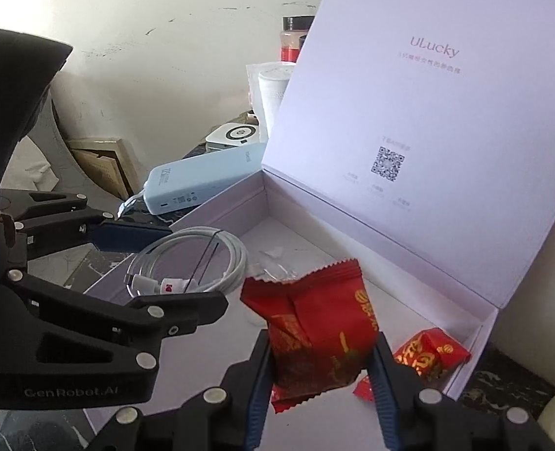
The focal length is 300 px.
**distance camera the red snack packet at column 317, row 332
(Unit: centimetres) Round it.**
I'd say 9 centimetres.

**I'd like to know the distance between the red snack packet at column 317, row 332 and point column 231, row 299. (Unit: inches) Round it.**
About 6 inches apart.

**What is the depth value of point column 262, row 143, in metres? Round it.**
Somewhere near 0.36 metres.

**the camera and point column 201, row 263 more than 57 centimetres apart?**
no

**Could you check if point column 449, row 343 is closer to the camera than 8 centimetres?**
no

